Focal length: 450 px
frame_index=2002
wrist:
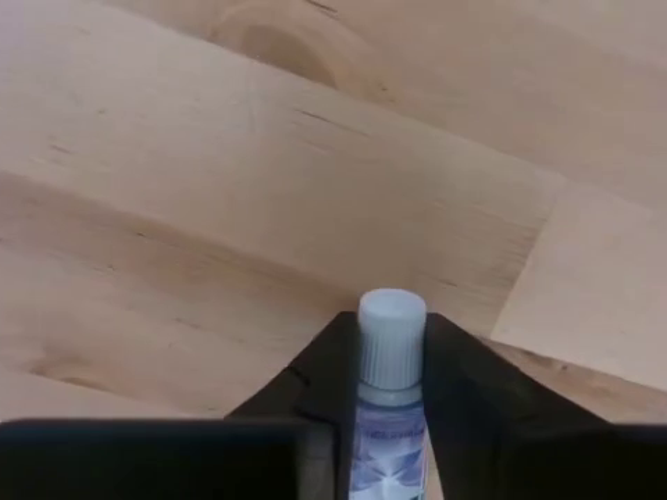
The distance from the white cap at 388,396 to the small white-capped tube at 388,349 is 11 mm.
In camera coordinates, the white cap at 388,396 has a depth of 98 mm.
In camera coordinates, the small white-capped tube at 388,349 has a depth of 95 mm.
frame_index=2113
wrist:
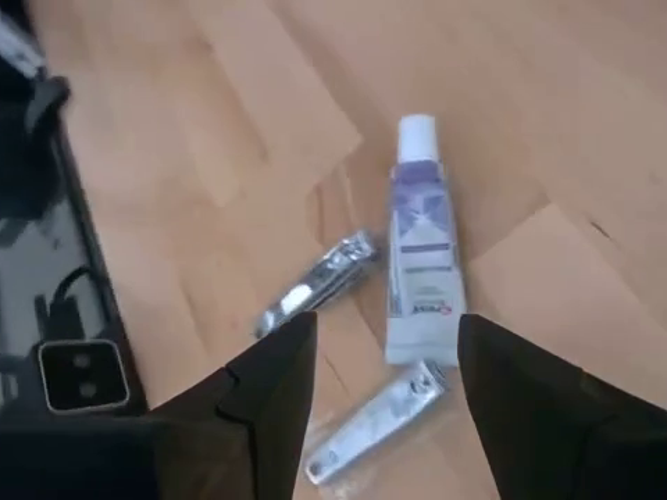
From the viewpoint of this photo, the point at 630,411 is 59 mm away.
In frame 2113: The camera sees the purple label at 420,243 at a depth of 179 mm.
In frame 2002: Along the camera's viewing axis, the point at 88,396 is 124 mm out.
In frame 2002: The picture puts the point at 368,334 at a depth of 96 mm.
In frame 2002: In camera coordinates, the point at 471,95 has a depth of 100 mm.
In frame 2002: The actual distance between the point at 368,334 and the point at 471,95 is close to 58 mm.
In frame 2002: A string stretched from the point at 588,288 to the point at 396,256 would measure 52 mm.
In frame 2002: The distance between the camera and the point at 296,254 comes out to 112 mm.
